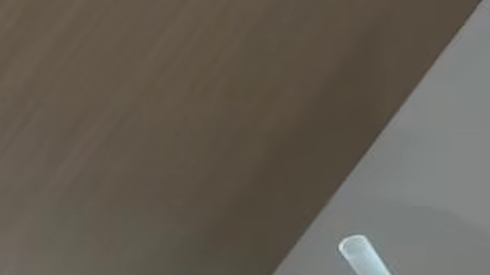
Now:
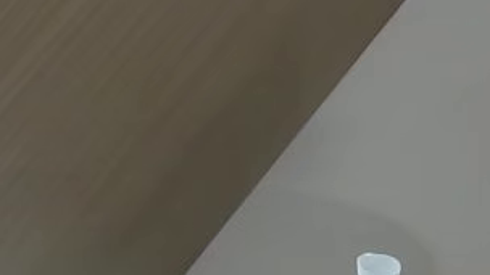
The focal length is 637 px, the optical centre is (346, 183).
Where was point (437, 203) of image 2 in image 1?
out of view
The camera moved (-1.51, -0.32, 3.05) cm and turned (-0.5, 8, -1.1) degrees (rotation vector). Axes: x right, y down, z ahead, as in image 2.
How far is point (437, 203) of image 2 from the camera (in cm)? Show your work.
Match in image 1: out of view, so can't triangulate
Estimated depth ≈ 74.1 cm
